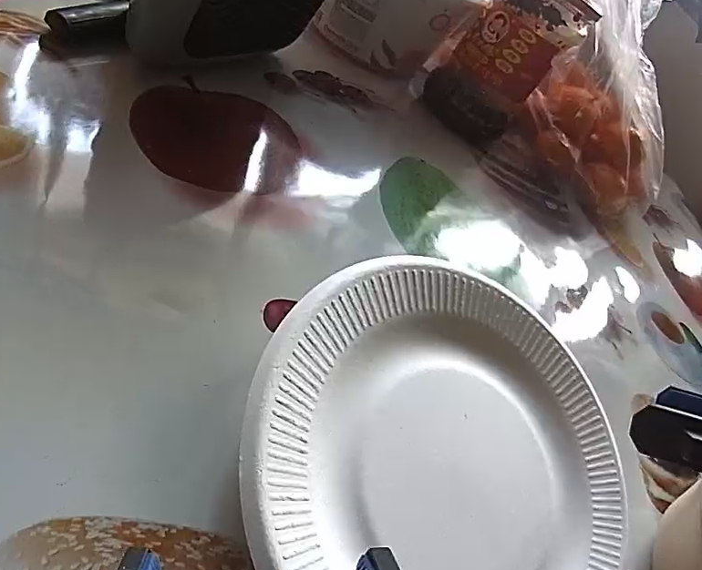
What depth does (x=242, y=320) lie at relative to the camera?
19.4 cm

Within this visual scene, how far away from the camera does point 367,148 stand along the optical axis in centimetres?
30.4

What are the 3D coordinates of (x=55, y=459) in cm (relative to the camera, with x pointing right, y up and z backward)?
(-8.2, -4.6, -13.5)

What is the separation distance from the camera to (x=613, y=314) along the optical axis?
0.342m

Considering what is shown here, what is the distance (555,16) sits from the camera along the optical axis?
0.306 meters

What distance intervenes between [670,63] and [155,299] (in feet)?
2.258

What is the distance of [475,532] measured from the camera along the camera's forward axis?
18.2 centimetres

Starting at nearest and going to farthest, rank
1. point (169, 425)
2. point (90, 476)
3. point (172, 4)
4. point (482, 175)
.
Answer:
point (90, 476)
point (169, 425)
point (172, 4)
point (482, 175)

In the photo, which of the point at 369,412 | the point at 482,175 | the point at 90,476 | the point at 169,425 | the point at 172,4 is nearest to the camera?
the point at 90,476

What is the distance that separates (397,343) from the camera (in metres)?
0.205

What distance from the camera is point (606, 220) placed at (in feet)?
1.434

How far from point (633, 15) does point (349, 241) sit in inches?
14.39

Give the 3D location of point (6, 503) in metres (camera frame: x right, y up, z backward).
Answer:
(-0.092, -0.055, -0.120)

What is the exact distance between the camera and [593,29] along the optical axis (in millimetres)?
373

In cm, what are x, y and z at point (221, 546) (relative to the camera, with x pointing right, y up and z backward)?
(-3.6, -7.4, -14.3)

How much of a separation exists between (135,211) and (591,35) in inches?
14.33

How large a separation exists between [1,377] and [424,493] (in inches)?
5.61

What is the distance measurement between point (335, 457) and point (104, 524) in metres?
0.074

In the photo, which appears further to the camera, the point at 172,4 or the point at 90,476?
the point at 172,4

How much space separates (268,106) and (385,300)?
14.0cm

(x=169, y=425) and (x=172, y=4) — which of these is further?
(x=172, y=4)

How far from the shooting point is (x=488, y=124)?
0.373 m
